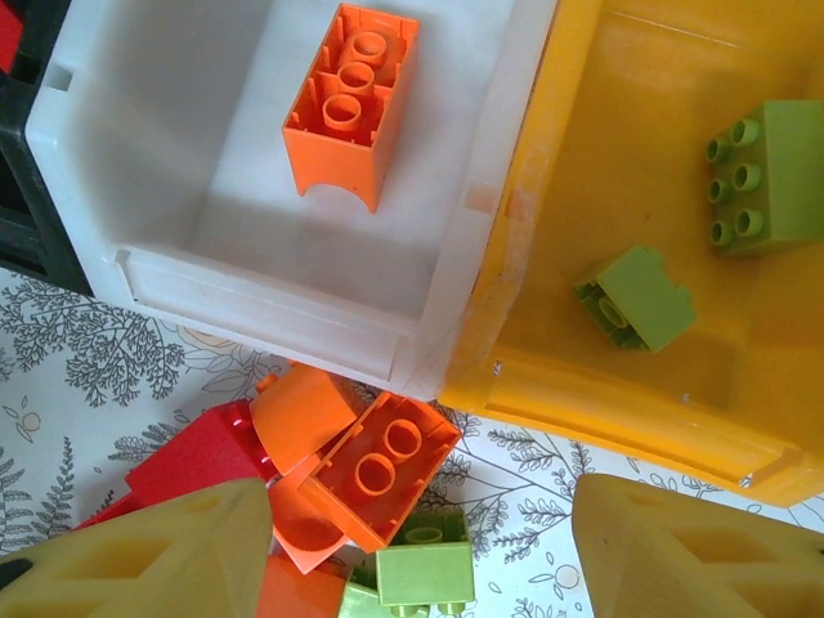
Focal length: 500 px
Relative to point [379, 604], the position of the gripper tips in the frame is higher.
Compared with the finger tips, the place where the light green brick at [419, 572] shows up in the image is lower.
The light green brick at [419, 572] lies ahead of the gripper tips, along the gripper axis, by 1.6 in.
